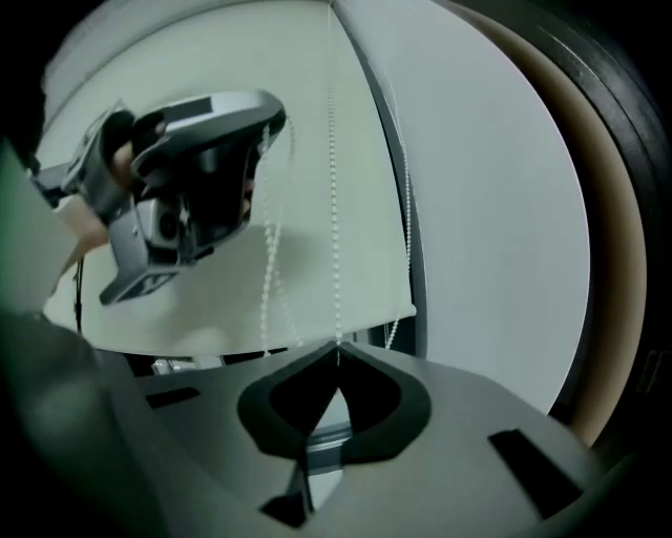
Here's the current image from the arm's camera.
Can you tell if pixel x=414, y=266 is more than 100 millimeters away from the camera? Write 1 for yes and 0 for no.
1
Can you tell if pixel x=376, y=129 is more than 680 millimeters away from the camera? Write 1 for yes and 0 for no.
0
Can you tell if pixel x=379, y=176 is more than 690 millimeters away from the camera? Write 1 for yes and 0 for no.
0
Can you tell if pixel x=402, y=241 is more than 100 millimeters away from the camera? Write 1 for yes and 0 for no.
1
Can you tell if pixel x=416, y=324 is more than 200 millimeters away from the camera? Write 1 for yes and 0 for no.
1
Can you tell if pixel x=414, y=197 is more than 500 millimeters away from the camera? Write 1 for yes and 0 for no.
0
